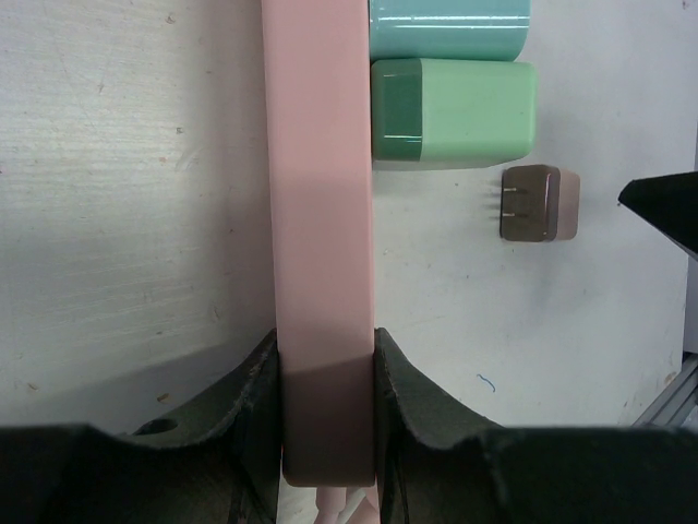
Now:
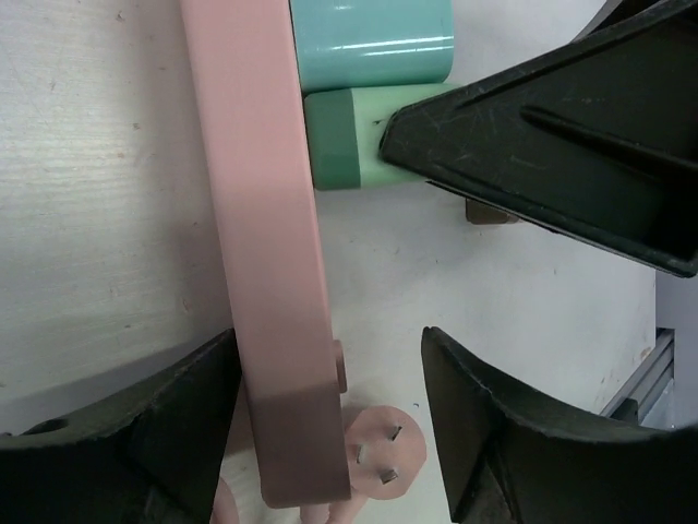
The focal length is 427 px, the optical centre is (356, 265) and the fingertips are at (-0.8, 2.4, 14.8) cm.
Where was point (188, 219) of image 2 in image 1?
[225, 226]
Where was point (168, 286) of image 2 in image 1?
[201, 294]
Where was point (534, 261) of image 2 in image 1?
[565, 280]
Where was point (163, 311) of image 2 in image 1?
[194, 319]
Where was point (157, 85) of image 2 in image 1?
[203, 89]
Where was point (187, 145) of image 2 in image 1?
[228, 151]
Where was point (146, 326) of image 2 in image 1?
[177, 334]
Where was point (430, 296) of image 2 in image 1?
[458, 312]
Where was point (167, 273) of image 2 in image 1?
[201, 280]
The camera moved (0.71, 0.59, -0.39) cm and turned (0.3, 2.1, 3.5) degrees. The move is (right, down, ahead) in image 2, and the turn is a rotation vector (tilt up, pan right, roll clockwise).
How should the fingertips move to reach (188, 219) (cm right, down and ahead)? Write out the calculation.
In image 1: (225, 226)
Lens distortion: small
Corrected for the turn = (225, 226) rotated by (-0.3, -2.1, -3.5) degrees = (206, 236)
Parallax in x = 206 - 188 = 18 px
Pixels from centre = 206 - 356 = -150 px
Depth = (focal length × move right - pixels from centre × move ahead) / parallax = (427 × 0.71 - (-150) × (-0.39)) / 18 = (303.17 - 58.5) / 18 = 244.67 / 18 = 13.6 cm
Right of the camera = (x - centre x) × depth / focal length = (188 - 356) × 13.6 / 427 = -5.4 cm
Down from the camera = (y - centre y) × depth / focal length = (219 - 265) × 13.6 / 427 = -1.5 cm
Offset = (right, down, depth) - fingertips = (-5.4, -1.5, 13.6) - (-0.8, 2.4, 14.8) = (-4.6, -3.9, -1.2) cm
Would closing now pinch that exact spot? no
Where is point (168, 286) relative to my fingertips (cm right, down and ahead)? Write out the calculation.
In image 1: (201, 294)
Lens distortion: small
Corrected for the turn = (201, 294) rotated by (-0.3, -2.1, -3.5) degrees = (185, 307)
Parallax in y = 307 - 286 = 21 px
Pixels from centre = 307 - 265 = 42 px
Depth = (focal length × move down - pixels from centre × move ahead) / parallax = (427 × 0.59 - 42 × (-0.39)) / 21 = (251.93 - (-16.38)) / 21 = 268.31 / 21 = 12.8 cm
Right of the camera = (x - centre x) × depth / focal length = (168 - 356) × 12.8 / 427 = -5.6 cm
Down from the camera = (y - centre y) × depth / focal length = (286 - 265) × 12.8 / 427 = 0.6 cm
Offset = (right, down, depth) - fingertips = (-5.6, 0.6, 12.8) - (-0.8, 2.4, 14.8) = (-4.8, -1.8, -2.0) cm
Would closing now pinch that exact spot? no
